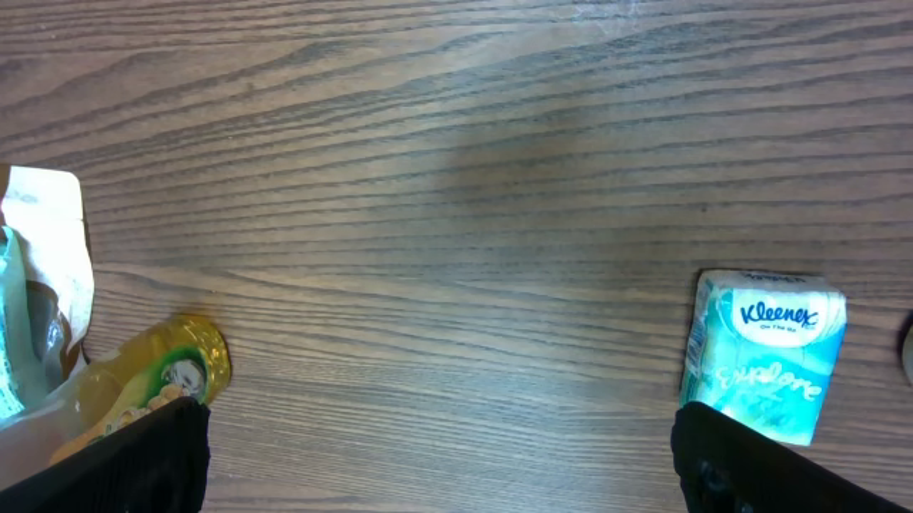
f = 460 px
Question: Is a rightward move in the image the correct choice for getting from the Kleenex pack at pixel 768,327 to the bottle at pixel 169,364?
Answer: no

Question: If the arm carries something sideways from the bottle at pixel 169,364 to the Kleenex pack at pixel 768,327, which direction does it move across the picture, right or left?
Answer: right

